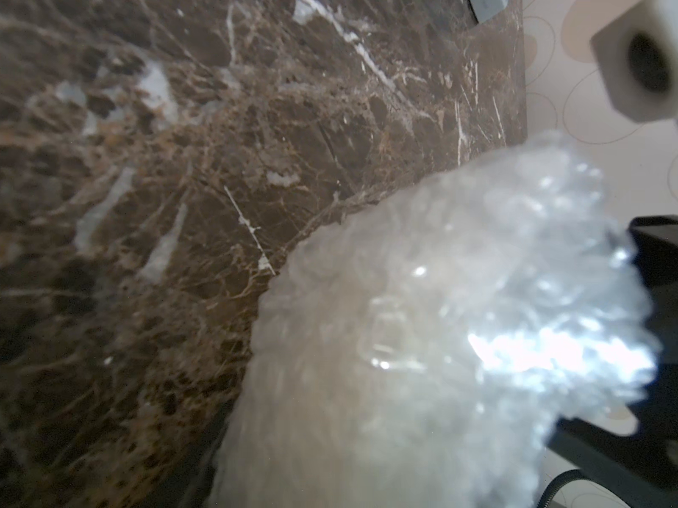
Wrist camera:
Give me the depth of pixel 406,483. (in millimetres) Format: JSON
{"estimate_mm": 52}
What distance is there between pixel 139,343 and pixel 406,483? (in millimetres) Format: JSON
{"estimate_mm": 74}
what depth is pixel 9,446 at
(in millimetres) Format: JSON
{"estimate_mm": 59}
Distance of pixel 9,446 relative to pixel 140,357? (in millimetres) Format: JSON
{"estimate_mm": 27}
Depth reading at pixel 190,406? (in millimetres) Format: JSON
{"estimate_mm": 86}
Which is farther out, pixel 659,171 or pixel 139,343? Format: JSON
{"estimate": "pixel 659,171"}
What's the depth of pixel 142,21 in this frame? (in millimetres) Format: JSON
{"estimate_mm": 77}
